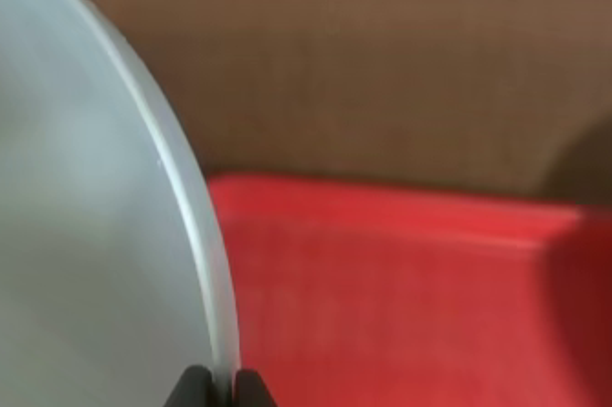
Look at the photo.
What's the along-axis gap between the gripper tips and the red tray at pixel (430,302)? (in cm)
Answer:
About 15.1 centimeters
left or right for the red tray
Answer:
Right
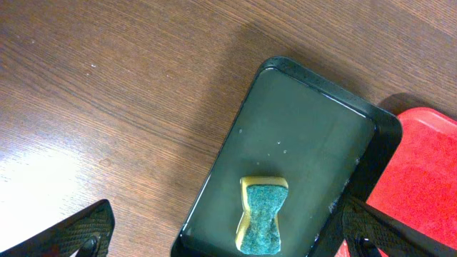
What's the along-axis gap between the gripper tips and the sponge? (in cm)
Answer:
About 14.3 centimeters
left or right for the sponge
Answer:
Right
